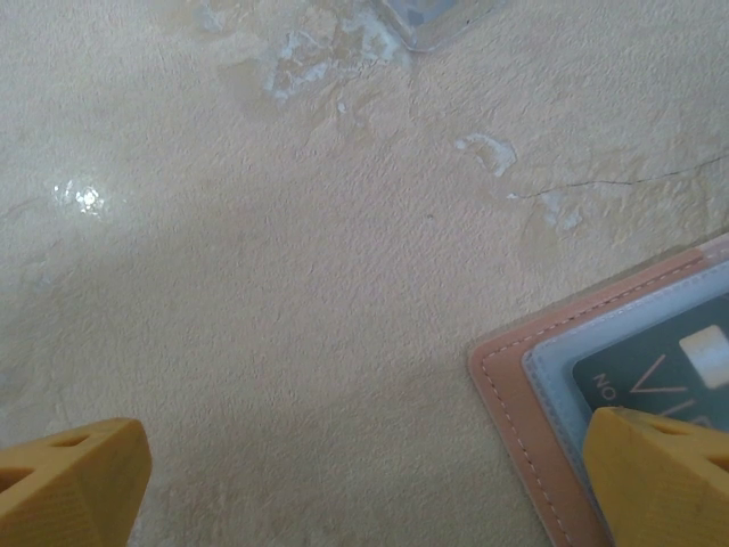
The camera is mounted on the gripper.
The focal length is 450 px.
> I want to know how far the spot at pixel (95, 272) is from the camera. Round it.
Approximately 12 cm.
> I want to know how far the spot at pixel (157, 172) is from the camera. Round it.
Approximately 12 cm.
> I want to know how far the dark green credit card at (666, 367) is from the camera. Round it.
Approximately 10 cm.
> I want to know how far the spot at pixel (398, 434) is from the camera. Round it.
Approximately 10 cm.
